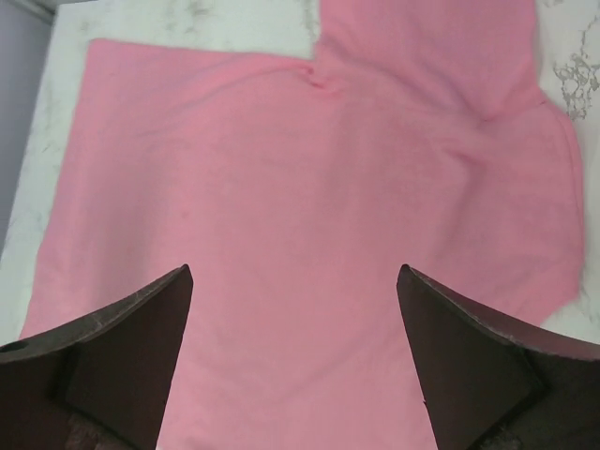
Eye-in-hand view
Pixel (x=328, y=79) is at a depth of 0.348 meters.
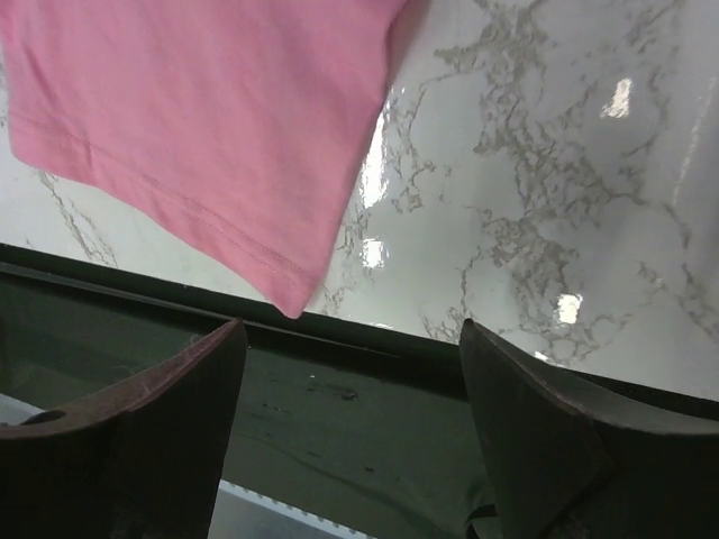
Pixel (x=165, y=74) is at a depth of 0.188 meters.
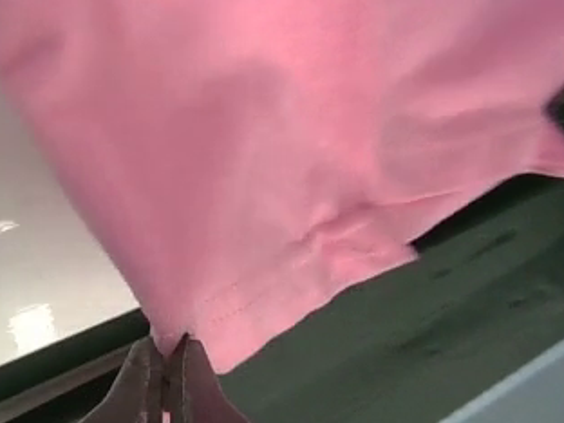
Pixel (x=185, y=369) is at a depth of 0.119 meters.
